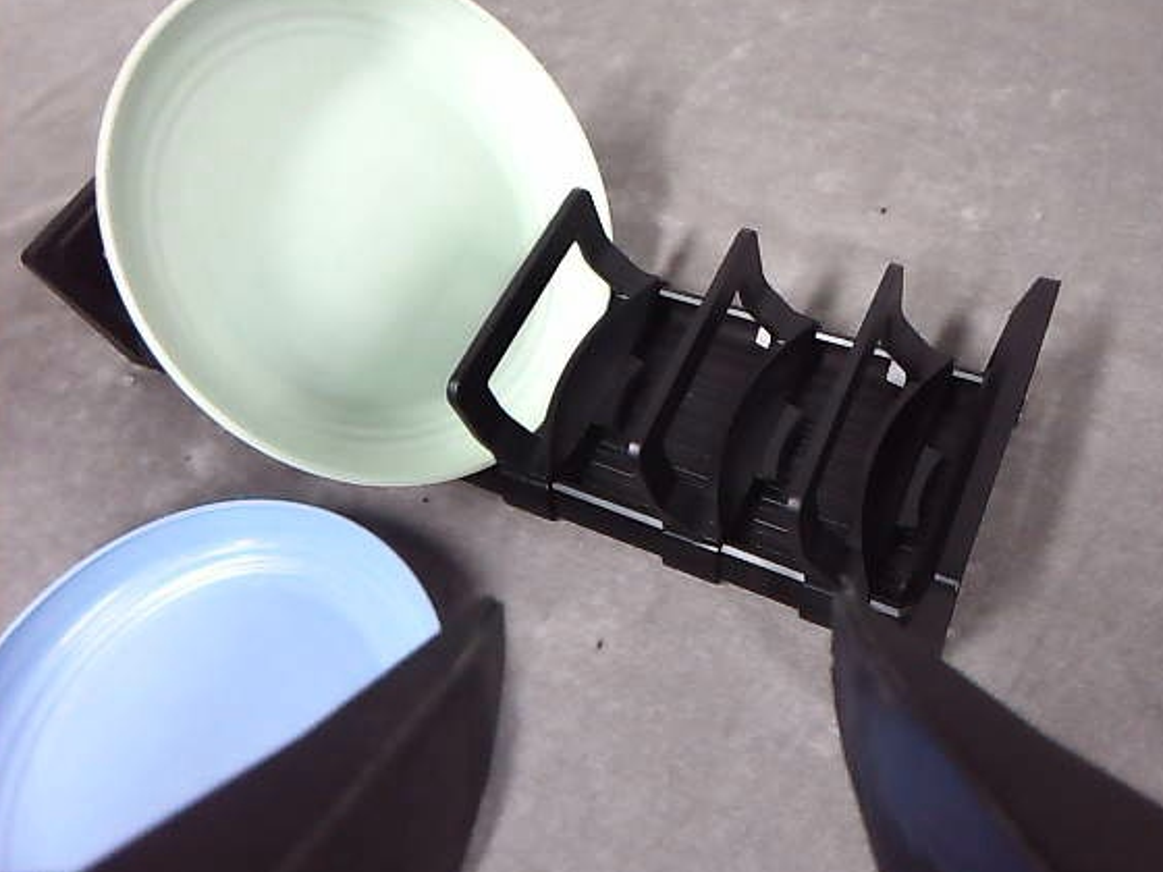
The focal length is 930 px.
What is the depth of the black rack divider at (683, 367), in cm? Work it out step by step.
Physical span: about 18.3 cm
Endpoints: (495, 304), (995, 472)
Apparent span = sqrt((995 - 495)^2 + (472 - 304)^2) = 527 px
Depth = focal length * physical span / apparent span = 930 * 18.3 / 527 = 32.3 cm
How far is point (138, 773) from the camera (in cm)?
35.1
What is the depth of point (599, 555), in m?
0.373
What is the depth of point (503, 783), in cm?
33.2
